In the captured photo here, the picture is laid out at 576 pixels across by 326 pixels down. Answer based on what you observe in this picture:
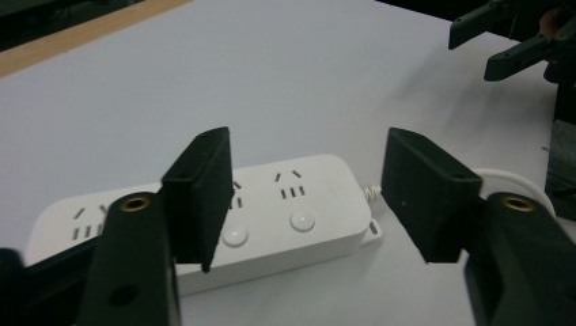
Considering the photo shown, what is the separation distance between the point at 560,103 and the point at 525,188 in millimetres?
166

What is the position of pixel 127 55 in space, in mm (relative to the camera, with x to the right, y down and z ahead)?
(-196, -132, 357)

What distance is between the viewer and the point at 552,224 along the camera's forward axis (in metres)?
0.065

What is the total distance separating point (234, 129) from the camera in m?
0.278

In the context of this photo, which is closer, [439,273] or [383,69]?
[439,273]

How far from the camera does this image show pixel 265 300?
0.182 metres

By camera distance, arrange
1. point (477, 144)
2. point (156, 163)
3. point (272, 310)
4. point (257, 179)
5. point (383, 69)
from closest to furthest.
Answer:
point (272, 310) < point (257, 179) < point (156, 163) < point (477, 144) < point (383, 69)

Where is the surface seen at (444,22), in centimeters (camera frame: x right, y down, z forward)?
(24.1, -21.6, 44.9)

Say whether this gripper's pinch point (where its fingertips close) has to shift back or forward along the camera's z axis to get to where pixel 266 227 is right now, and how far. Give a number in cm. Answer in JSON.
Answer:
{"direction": "forward", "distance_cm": 7.4}

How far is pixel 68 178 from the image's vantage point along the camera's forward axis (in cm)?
23.5

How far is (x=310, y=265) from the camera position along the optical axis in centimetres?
19.7

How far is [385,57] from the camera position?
374mm

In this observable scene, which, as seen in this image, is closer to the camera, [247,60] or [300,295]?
[300,295]

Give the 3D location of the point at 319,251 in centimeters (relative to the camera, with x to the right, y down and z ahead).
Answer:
(2.0, 5.5, 18.4)

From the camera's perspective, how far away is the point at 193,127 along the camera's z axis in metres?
0.279

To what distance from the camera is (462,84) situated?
341 millimetres

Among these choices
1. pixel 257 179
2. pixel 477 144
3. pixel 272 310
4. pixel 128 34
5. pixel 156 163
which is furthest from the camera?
pixel 128 34

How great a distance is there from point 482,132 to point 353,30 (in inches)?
8.96

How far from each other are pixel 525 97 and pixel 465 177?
0.345 meters

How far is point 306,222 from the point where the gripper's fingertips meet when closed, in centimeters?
8.7

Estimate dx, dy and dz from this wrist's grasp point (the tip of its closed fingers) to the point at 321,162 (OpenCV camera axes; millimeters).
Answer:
(19, 4, 108)

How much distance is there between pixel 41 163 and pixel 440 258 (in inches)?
11.72

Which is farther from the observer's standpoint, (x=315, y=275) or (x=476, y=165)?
(x=476, y=165)

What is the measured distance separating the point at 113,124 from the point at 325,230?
0.225 meters

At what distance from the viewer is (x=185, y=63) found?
34.9 centimetres

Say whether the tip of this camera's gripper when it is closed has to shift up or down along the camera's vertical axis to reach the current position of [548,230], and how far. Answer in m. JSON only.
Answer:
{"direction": "down", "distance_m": 0.019}

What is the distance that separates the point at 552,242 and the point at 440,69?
1.156 ft
